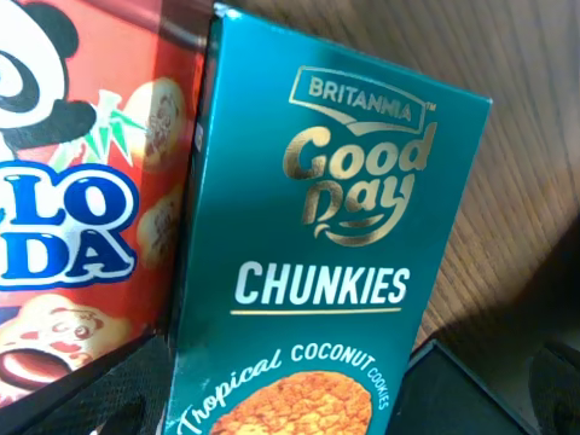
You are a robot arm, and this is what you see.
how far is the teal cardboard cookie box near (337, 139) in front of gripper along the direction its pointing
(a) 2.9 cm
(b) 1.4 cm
a
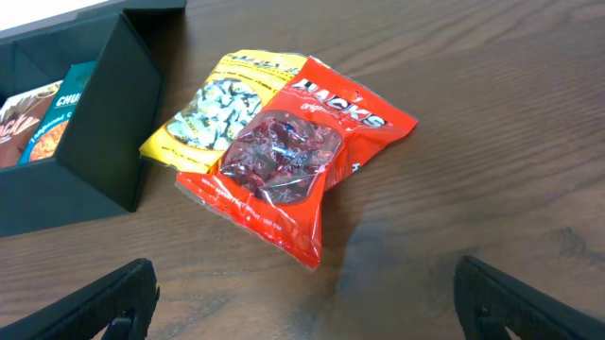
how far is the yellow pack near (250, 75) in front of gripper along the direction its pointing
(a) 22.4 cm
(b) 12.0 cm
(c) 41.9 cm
a
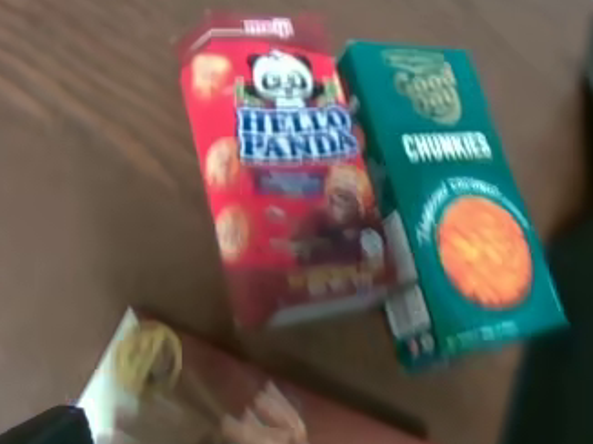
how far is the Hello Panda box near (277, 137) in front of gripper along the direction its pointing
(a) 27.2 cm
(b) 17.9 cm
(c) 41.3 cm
b
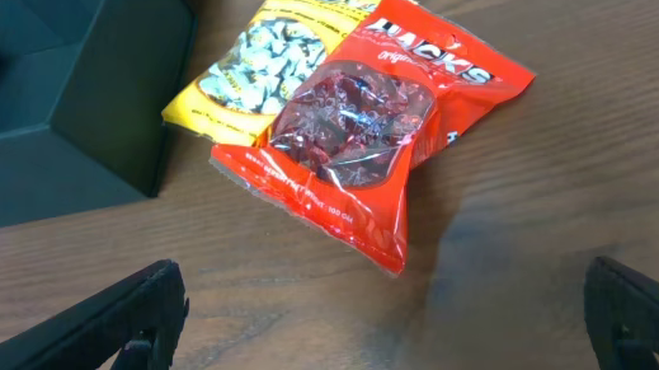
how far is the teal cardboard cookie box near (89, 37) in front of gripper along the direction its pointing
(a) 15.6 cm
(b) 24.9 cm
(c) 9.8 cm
a
